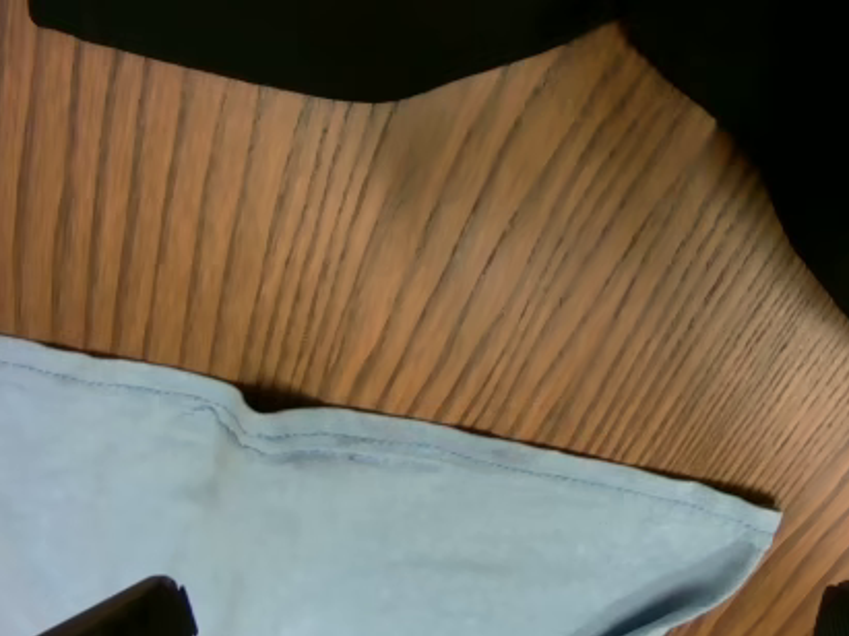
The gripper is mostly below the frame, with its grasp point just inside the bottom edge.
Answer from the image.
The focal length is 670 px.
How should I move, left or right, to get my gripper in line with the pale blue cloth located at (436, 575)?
left
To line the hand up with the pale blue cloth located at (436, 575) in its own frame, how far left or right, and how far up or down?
1.0 inches to the left / 4.1 inches down
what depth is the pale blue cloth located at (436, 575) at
9.9 inches
